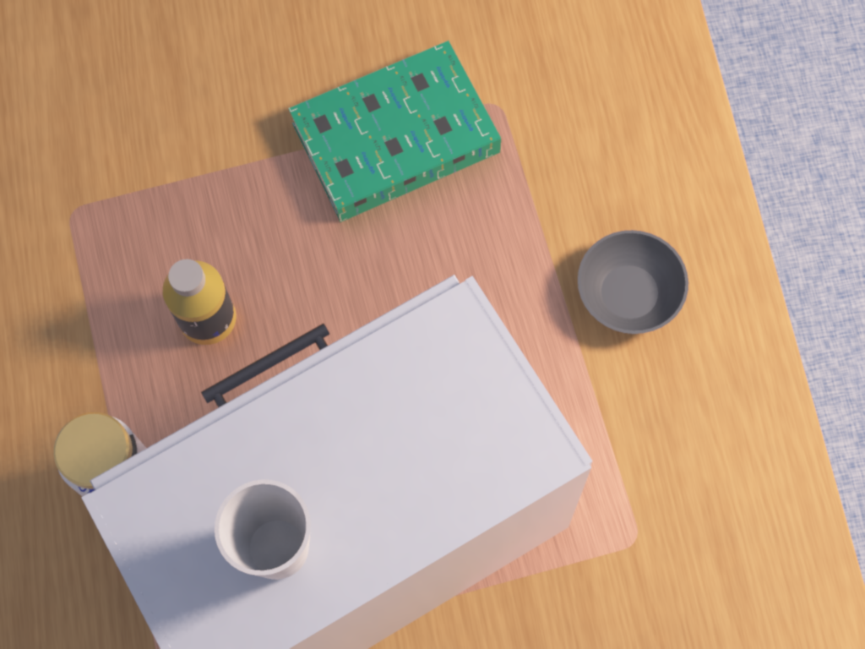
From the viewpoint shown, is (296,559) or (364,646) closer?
(296,559)

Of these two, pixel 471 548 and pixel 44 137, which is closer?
pixel 471 548

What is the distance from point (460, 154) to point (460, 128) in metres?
0.028

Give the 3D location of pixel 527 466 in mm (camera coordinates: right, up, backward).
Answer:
(70, -105, -1057)

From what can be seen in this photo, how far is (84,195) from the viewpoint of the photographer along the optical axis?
1.392 metres

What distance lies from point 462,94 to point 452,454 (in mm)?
455

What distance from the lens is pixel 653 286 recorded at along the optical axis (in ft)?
4.420

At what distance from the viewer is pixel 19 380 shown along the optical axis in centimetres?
133.3

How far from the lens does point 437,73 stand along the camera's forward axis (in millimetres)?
1392

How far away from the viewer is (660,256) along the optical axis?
134.1 cm

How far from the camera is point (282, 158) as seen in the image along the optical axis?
4.597ft

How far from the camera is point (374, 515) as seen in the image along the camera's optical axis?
1047mm

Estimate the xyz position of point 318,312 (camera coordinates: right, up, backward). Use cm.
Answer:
(-10.7, 1.2, -134.9)

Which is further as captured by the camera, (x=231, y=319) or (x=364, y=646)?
(x=231, y=319)

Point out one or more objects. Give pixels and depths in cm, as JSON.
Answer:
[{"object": "bowl", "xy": [633, 281], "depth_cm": 134.9}, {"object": "bottle", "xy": [198, 302], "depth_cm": 125.7}]

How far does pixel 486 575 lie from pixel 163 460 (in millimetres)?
337

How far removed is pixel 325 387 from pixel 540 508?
0.617 feet

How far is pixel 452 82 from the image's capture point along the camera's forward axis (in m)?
1.389
